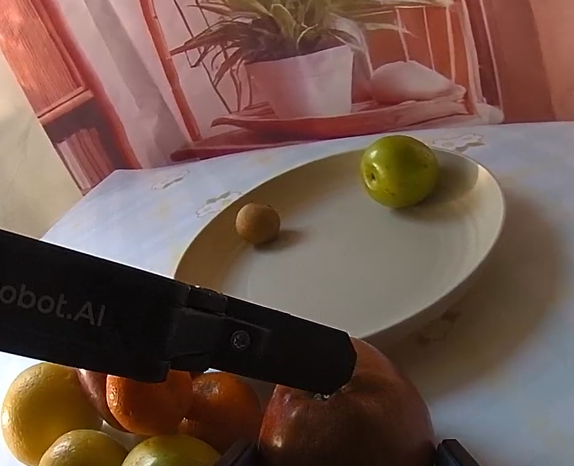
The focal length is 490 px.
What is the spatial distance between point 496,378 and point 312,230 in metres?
0.172

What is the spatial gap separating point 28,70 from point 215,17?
0.396m

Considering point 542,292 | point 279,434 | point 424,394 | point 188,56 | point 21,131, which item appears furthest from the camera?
point 21,131

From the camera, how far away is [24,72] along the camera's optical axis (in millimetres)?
773

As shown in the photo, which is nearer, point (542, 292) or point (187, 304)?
point (187, 304)

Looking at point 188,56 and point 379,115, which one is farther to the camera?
point 188,56

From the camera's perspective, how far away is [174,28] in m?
0.626

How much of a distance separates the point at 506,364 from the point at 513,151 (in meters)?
0.213

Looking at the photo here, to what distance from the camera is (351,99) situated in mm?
582

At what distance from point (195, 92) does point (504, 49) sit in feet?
1.335

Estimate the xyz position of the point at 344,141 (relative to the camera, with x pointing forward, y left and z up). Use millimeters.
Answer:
(489, -54, 91)

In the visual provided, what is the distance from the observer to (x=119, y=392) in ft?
0.599

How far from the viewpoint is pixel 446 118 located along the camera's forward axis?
545mm

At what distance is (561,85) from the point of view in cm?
47.1

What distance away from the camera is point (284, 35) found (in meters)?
0.570

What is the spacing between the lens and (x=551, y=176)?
12.14 inches

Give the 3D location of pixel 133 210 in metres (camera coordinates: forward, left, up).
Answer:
(0.528, 0.164, 0.028)
